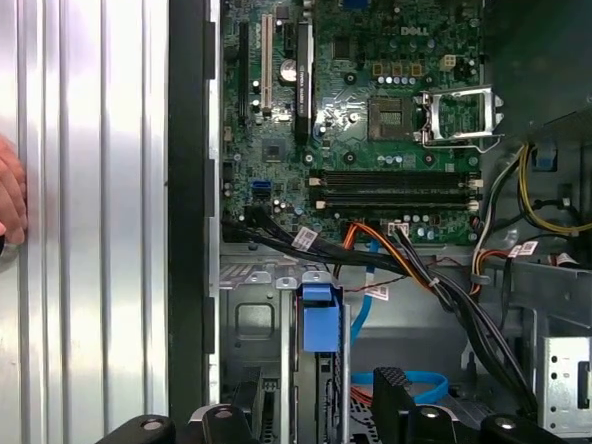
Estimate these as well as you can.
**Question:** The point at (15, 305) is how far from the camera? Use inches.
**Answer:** approx. 15.0 inches

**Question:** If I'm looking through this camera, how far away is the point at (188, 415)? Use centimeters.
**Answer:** approx. 21.2 centimeters

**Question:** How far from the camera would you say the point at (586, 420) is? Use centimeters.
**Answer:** approx. 23.3 centimeters

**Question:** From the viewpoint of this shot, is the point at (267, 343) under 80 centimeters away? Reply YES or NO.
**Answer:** YES

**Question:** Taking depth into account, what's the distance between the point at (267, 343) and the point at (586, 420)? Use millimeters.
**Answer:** approx. 252 millimeters

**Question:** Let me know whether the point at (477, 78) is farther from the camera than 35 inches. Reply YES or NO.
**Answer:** NO

